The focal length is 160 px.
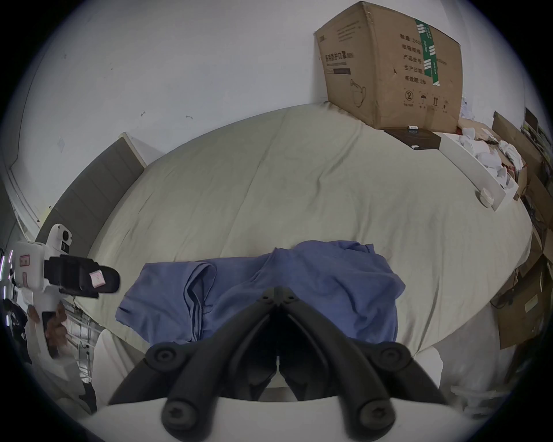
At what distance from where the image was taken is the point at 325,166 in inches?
14.30

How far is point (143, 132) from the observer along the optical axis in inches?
34.21

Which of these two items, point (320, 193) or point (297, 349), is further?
point (320, 193)

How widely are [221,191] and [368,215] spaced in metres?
0.338

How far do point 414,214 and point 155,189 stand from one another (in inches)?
33.79

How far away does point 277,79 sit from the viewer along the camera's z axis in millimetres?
760

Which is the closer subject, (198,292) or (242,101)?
(198,292)

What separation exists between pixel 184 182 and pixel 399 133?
777mm

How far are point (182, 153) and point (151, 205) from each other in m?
0.466

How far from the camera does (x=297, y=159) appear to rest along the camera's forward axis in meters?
0.409

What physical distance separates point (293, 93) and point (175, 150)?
88.4 centimetres

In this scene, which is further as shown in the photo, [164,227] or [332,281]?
[164,227]

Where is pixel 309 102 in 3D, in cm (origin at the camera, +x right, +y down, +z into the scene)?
(21.9, -77.8, 87.8)

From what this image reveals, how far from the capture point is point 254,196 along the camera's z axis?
35.0 cm

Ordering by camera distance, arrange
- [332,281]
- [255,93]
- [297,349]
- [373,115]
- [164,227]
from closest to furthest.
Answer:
1. [297,349]
2. [332,281]
3. [164,227]
4. [373,115]
5. [255,93]

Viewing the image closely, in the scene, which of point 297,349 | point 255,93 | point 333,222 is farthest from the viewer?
point 255,93

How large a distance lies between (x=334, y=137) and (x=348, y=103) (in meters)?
0.373

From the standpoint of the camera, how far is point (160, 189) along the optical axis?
54.8 cm

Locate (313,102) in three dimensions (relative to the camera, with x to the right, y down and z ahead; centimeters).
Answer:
(24.6, -78.6, 87.5)

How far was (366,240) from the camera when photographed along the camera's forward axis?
0.735 feet

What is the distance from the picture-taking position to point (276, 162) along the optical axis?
1.383ft

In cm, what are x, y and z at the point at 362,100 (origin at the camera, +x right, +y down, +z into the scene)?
(34.3, -48.0, 47.4)

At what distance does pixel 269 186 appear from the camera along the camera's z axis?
1.179 feet
